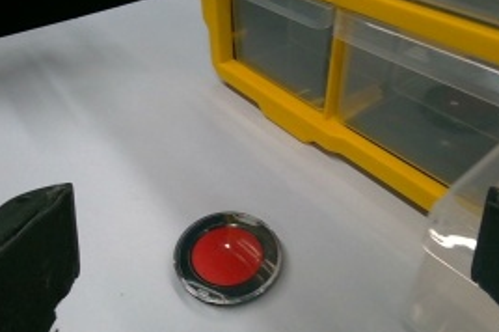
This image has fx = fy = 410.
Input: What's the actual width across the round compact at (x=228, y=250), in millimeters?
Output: 61 mm.
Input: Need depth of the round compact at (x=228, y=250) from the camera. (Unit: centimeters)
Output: 23.6 cm.
